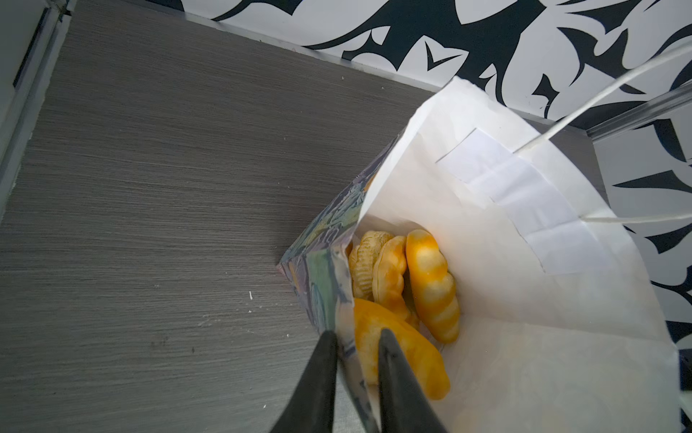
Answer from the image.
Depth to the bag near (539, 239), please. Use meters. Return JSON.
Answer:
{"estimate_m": 0.172}
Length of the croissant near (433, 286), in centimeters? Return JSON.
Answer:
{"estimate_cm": 11.5}
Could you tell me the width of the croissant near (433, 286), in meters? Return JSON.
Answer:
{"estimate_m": 0.046}
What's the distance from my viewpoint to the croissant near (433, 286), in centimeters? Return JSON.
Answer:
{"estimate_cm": 24.2}
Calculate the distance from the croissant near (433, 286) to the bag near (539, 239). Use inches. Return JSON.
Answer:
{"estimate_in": 4.0}
